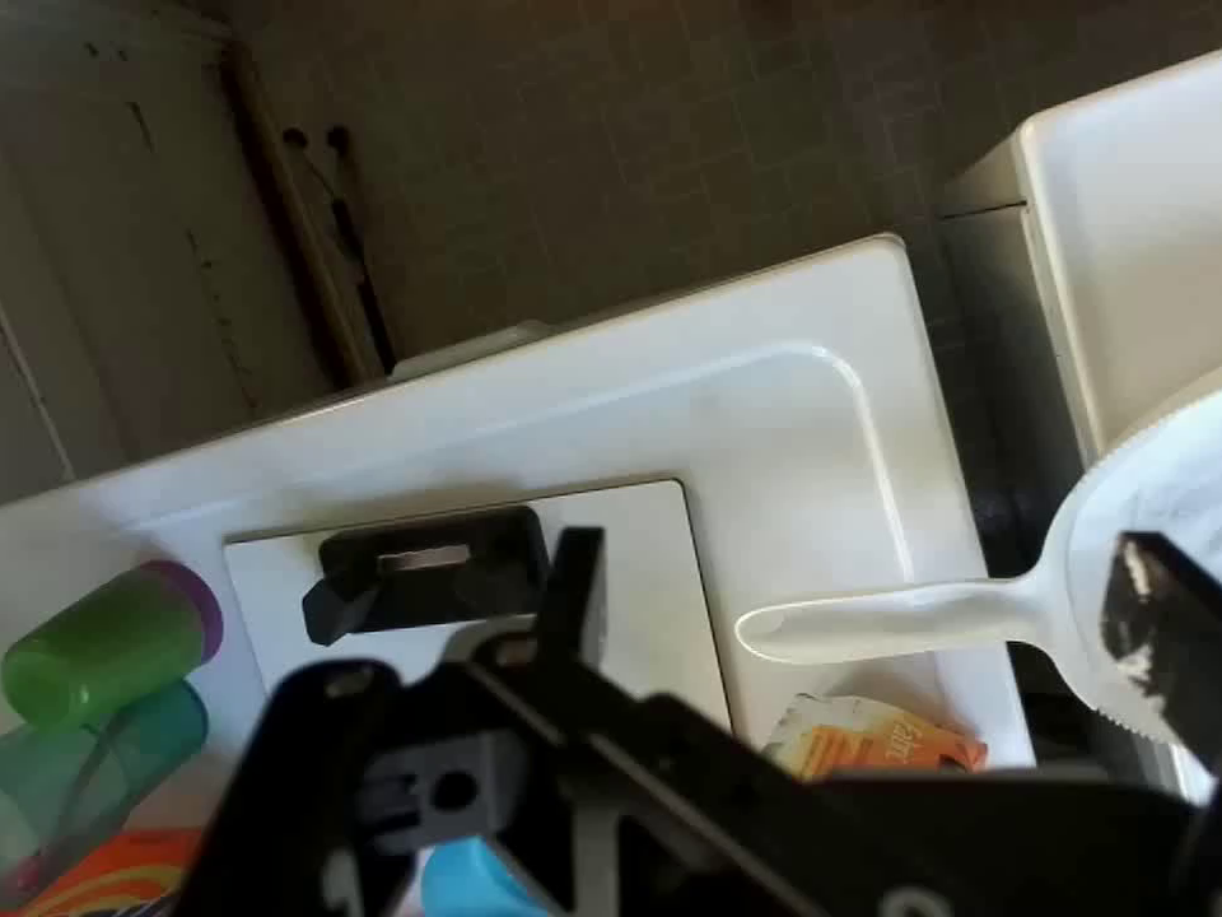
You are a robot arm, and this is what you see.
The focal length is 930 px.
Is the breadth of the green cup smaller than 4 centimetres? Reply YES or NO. NO
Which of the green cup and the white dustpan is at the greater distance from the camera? The green cup
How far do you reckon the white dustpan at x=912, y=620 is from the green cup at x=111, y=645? 45.5 centimetres
